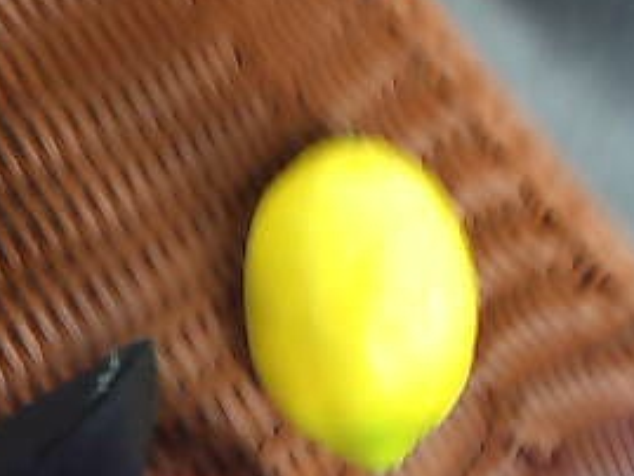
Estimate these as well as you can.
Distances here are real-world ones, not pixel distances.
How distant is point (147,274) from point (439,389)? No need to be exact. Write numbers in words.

nine centimetres

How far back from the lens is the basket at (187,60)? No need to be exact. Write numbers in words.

thirty-two centimetres

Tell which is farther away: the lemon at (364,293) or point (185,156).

point (185,156)

